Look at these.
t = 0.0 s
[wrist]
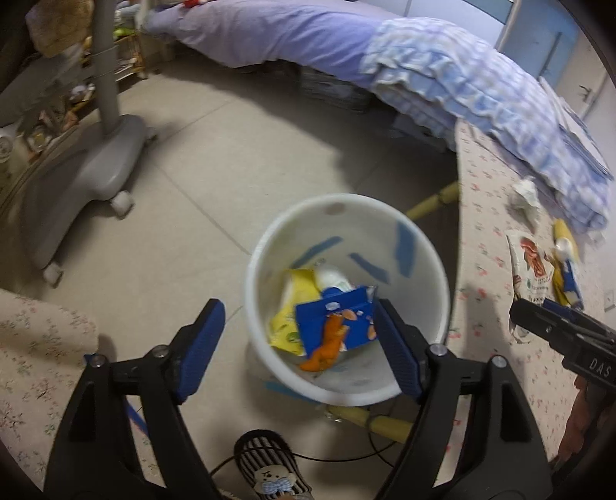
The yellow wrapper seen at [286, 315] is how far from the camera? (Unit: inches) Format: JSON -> {"value_in": 10.2}
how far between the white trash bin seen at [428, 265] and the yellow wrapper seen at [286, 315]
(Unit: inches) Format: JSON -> {"value_in": 6.3}
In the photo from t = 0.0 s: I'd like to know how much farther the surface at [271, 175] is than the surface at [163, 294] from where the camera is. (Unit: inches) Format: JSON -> {"value_in": 6.6}
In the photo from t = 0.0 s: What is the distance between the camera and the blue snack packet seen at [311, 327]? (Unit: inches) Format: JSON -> {"value_in": 10.1}
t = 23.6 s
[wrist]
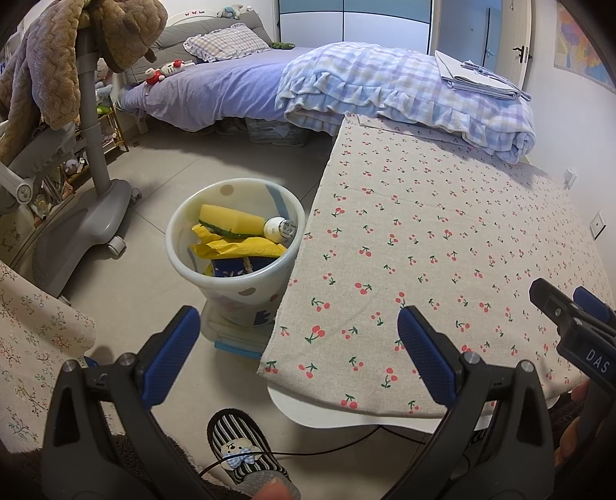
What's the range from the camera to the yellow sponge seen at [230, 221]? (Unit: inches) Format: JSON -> {"value_in": 11.9}
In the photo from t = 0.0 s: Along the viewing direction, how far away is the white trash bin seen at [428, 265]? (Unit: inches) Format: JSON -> {"value_in": 8.2}
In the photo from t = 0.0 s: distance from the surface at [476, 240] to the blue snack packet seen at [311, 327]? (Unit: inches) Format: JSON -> {"value_in": 8.5}
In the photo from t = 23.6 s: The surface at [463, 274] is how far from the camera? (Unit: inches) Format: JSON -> {"value_in": 9.0}
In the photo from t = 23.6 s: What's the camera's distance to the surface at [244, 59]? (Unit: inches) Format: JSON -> {"value_in": 40.6}
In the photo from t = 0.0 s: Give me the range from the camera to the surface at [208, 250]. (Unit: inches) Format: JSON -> {"value_in": 20.0}
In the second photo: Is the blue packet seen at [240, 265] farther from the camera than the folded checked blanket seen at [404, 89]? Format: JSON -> {"value": false}
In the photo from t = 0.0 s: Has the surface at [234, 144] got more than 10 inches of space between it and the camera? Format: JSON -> {"value": true}
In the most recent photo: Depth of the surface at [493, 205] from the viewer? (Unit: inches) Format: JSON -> {"value_in": 12.3}
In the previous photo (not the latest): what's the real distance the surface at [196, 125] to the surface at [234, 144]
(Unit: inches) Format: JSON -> {"value_in": 7.7}
